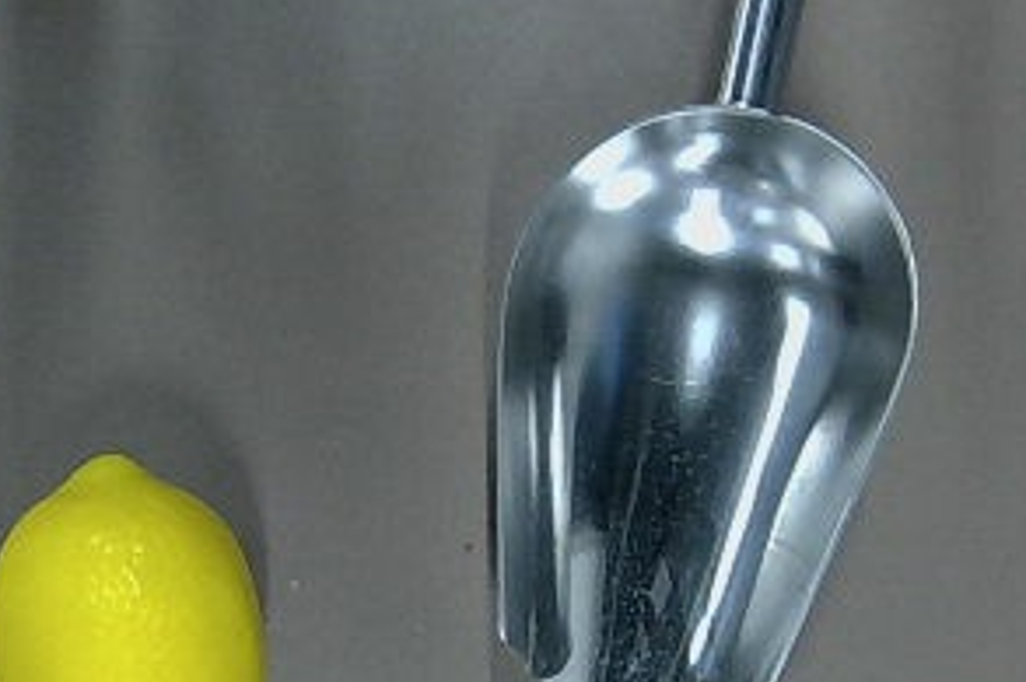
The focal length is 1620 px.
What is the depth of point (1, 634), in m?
0.36
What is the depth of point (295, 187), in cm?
41.7
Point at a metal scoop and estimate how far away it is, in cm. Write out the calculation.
Position in the image: (712, 288)
Endpoints: (583, 159), (913, 276)
Span in pixels = sqrt((913 - 583)^2 + (276 - 159)^2) = 350 px
Physical span ≈ 8.2 cm
Depth = focal length * physical span / span in pixels = 1620 * 8.2 / 350 = 38.0 cm
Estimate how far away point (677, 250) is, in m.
0.38
